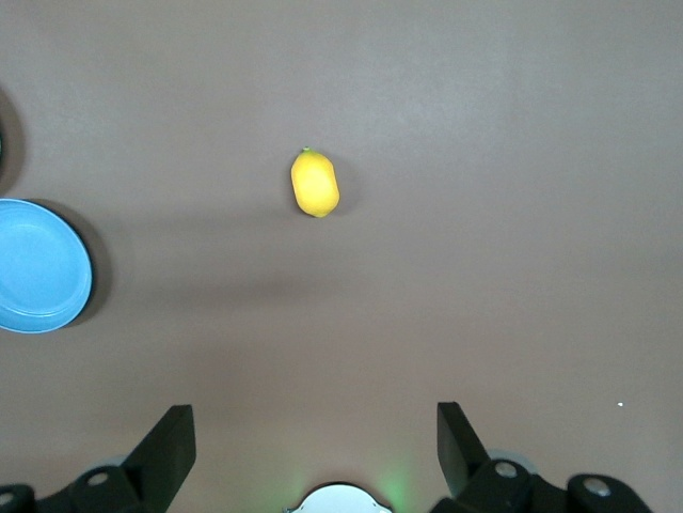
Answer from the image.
Query: How far in front of the tool tip does the lemon at pixel (x=316, y=191) sit along the tool axis, ignoring sideways offset? Give it in cm.
Result: 37.7 cm.
Query: how much sideways and how much vertical for the gripper to target the lemon at pixel (x=316, y=191)
Give it in cm.
Result: Left: 2.1 cm; up: 10.1 cm.
